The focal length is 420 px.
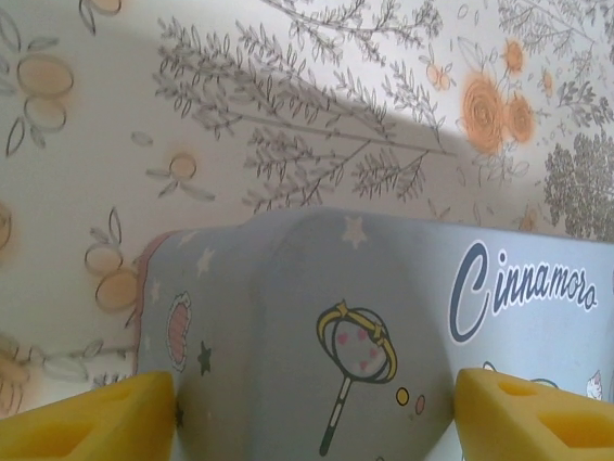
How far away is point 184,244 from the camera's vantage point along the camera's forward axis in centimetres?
10.3

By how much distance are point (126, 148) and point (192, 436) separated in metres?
0.08

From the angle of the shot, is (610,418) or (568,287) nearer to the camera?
(610,418)

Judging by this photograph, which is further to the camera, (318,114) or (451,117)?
(451,117)

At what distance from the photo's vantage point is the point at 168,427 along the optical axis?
0.09 meters

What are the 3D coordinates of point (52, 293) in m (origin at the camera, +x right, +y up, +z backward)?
(-0.068, -0.017, -0.112)

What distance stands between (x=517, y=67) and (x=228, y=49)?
8.00 inches

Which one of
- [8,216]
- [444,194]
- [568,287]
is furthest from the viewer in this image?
[444,194]

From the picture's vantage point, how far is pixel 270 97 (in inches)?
6.10

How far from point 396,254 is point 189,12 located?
109mm

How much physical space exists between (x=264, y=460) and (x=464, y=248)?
6.1 cm

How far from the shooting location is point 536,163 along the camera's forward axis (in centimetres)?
27.6

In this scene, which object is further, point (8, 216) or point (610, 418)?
point (8, 216)

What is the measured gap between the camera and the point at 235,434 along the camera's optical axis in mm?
66

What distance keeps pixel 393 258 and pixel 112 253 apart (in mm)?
83

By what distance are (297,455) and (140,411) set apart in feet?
0.10

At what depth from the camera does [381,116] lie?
7.46 inches

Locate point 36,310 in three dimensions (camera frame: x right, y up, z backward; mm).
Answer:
(-71, -21, -110)

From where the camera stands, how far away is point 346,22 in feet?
0.59

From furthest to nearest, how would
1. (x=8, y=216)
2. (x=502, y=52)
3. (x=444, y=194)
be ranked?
(x=502, y=52) → (x=444, y=194) → (x=8, y=216)

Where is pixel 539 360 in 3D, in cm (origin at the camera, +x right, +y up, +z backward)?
(6.5, -3.6, -11.7)

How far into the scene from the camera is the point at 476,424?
0.08m

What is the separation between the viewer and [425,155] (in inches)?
8.16
